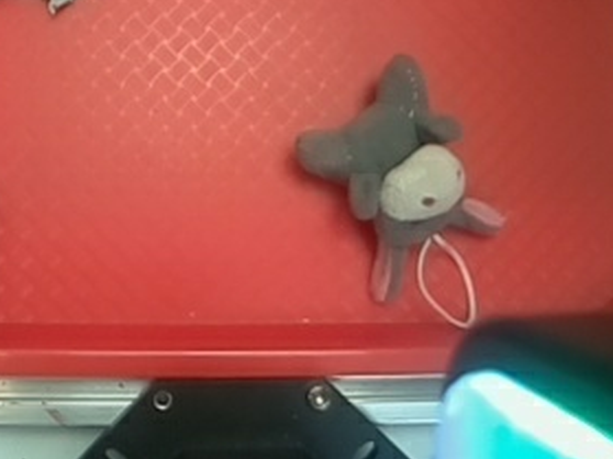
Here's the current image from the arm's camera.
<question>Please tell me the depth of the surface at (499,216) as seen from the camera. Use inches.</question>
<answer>approximately 12.9 inches</answer>
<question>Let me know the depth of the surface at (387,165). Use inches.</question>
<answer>approximately 11.6 inches</answer>
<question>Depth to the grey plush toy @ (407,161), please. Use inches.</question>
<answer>approximately 11.5 inches</answer>
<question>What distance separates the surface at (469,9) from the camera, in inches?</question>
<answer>approximately 13.3 inches</answer>
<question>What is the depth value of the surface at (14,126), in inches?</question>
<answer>approximately 11.7 inches</answer>
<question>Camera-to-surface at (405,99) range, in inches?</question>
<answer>approximately 11.8 inches</answer>
